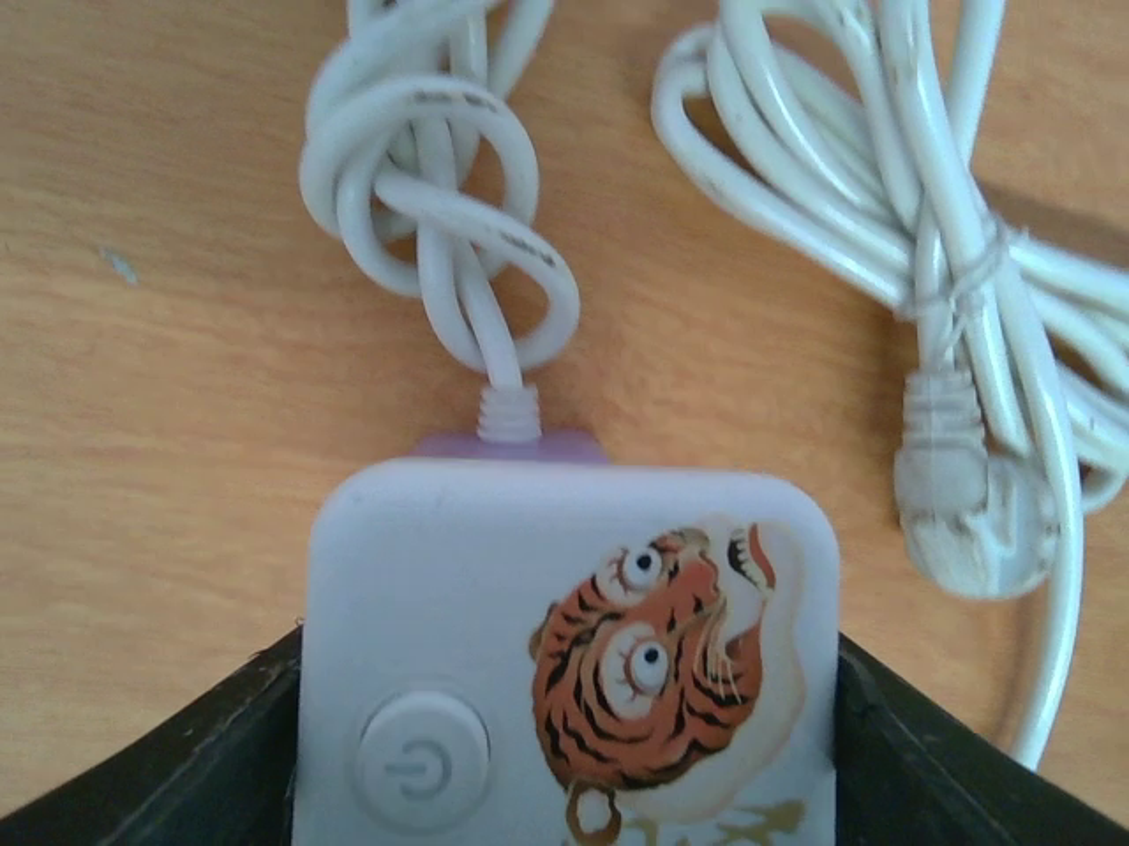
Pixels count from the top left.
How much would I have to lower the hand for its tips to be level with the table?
7.6 cm

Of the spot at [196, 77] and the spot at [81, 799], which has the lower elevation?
the spot at [196, 77]

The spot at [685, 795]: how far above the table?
10.3 cm

